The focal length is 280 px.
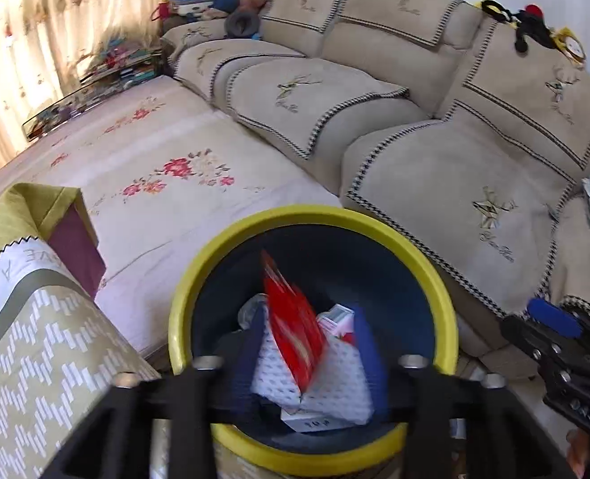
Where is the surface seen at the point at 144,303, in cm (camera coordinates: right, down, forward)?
(-41.7, 17.5, 66.4)

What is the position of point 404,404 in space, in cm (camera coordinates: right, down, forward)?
(3.1, 4.7, 6.4)

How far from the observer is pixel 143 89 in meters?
1.575

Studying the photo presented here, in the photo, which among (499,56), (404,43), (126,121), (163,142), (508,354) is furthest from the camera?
(126,121)

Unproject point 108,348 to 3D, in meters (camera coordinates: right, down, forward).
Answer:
(-0.133, 0.076, 0.150)

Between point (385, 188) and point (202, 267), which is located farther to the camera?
point (385, 188)

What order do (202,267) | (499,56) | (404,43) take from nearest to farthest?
(202,267) < (499,56) < (404,43)

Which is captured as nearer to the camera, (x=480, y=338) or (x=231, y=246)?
(x=231, y=246)

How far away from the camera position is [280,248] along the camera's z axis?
0.273 m

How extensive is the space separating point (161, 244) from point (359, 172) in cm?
63.0

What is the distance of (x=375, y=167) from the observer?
69.5 cm

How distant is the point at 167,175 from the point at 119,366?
995mm

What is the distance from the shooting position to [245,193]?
3.077ft

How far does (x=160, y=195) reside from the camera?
920mm

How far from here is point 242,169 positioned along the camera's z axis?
3.329ft

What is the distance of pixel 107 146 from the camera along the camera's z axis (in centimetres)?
114.0

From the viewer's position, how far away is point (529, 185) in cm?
66.0

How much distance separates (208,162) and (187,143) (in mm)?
210

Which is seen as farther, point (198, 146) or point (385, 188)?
point (198, 146)

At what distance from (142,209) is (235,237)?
812 mm

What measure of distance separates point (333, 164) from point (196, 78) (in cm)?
105.0

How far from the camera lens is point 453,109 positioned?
0.876 metres

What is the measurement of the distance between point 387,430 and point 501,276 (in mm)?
534
